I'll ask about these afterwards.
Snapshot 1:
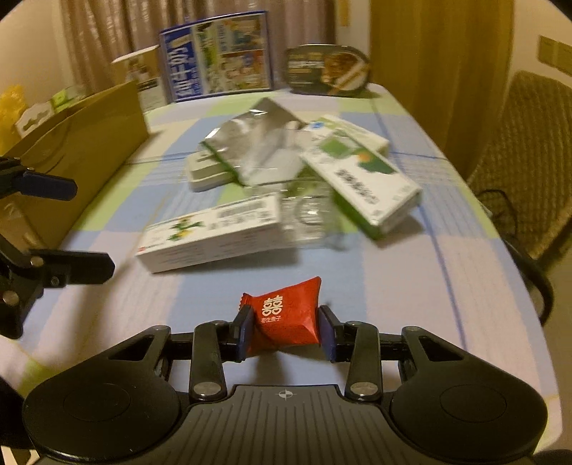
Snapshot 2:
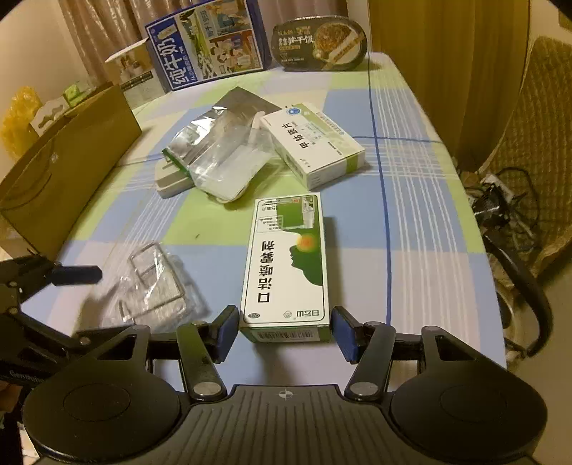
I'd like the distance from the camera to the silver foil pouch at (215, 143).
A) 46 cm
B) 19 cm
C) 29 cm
C
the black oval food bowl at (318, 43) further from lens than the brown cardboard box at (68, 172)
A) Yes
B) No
A
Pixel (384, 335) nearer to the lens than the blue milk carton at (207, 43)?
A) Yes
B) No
A
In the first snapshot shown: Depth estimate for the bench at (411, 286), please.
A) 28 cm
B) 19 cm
B
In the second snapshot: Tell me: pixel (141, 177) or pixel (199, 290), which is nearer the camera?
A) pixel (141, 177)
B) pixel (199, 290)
B
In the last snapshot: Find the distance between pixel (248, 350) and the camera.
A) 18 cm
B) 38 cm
A
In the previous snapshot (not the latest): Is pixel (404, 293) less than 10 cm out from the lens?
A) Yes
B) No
B
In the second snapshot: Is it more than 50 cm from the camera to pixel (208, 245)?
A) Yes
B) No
B
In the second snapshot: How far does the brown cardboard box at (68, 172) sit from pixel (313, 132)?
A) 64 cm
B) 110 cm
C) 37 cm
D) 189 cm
C
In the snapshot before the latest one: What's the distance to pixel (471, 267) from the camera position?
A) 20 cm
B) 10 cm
A
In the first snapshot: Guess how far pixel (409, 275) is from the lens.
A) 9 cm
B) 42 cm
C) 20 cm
C
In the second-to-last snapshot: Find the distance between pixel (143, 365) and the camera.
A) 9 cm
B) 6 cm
B
